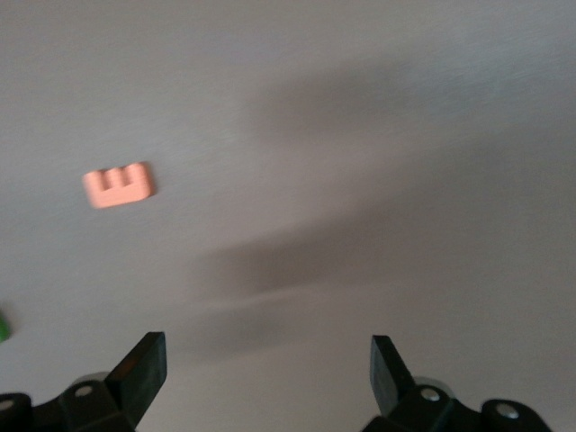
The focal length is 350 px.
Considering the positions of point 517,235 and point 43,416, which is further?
point 517,235

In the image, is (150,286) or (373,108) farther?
(150,286)

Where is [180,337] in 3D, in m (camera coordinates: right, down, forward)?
(-0.070, 0.074, 0.220)

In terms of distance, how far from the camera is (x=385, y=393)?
12.6 cm

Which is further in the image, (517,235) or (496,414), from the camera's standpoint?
(517,235)

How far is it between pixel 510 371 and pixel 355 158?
17.8cm

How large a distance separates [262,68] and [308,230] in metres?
0.092

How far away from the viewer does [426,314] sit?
219mm

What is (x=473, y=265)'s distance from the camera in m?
0.212

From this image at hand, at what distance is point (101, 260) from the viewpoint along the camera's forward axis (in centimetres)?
20.7

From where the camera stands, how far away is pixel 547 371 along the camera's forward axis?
0.231m

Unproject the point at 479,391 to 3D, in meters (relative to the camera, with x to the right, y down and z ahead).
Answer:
(0.128, 0.116, 0.234)

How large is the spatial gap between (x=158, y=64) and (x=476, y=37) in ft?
0.549

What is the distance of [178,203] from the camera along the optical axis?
199 mm

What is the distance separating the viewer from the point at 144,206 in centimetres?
19.9

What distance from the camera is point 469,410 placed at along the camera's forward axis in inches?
4.13

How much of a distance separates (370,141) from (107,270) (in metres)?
0.172

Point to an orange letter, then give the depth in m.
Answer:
(120,184), 0.191 m
